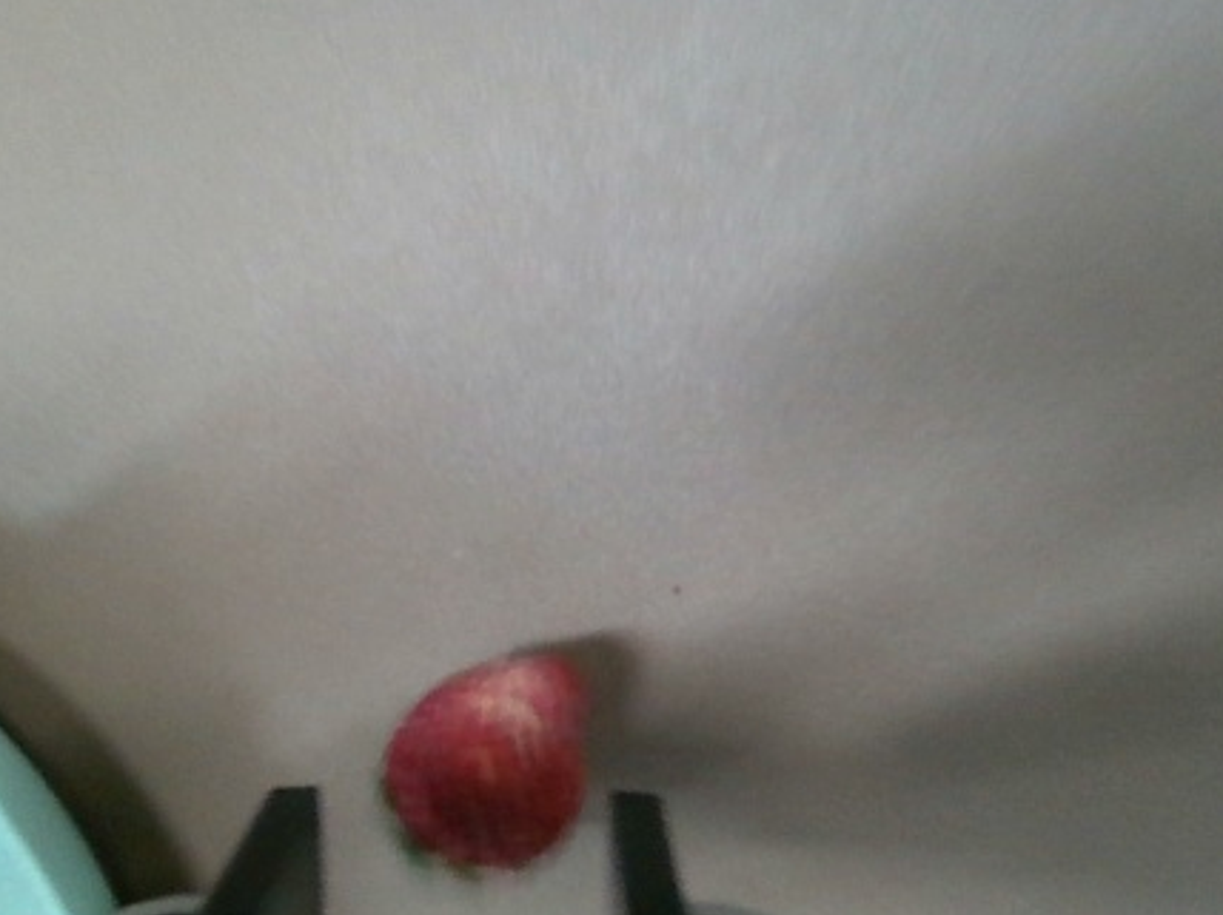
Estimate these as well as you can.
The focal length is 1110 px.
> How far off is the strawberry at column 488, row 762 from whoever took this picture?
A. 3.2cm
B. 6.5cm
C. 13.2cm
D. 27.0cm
C. 13.2cm
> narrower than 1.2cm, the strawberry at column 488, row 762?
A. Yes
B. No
B. No
